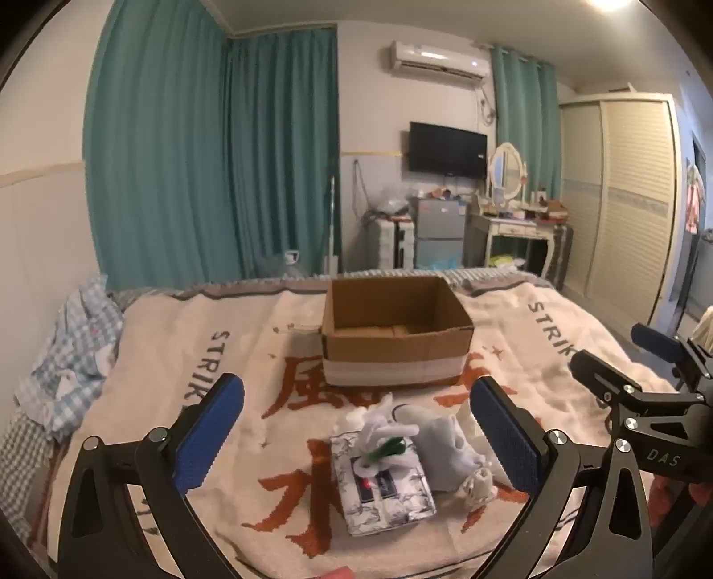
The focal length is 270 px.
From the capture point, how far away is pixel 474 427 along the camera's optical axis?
0.903ft

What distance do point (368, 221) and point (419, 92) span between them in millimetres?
1266

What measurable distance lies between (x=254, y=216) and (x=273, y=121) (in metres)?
0.846

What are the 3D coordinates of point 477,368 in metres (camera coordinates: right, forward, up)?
(0.215, 0.434, -0.121)

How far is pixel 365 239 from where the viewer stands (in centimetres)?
231.4

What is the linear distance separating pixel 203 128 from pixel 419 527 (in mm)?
2106

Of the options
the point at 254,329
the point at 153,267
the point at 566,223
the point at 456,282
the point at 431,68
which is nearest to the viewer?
the point at 254,329

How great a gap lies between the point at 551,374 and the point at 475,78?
8.276 ft

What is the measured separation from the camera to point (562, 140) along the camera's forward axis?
187.5 centimetres

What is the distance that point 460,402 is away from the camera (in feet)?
1.221

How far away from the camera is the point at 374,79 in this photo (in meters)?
1.752

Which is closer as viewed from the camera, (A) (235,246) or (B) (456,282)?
(B) (456,282)

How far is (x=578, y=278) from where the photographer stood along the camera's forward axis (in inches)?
78.73

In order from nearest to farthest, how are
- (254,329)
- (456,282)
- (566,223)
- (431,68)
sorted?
(254,329)
(456,282)
(431,68)
(566,223)

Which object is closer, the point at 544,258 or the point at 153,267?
the point at 153,267

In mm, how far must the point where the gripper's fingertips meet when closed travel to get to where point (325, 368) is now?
264

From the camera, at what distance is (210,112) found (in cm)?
142.2

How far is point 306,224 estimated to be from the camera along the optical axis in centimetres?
227.8

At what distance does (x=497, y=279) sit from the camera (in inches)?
28.54

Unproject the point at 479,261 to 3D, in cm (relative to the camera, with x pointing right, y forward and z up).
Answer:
(106.6, 214.7, 31.8)

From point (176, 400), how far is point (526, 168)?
114.48 inches

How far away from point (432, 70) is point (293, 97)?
1.184 metres

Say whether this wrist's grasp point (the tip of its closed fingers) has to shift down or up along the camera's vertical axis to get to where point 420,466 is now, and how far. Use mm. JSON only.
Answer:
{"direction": "down", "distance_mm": 129}

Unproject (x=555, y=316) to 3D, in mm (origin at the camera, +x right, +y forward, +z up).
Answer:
(465, 508, -41)

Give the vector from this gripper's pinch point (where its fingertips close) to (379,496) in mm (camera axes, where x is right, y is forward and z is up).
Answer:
(24, 69, -142)

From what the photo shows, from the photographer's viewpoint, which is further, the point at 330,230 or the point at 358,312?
the point at 330,230

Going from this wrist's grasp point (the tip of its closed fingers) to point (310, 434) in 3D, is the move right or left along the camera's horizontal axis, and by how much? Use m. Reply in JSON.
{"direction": "left", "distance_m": 0.059}
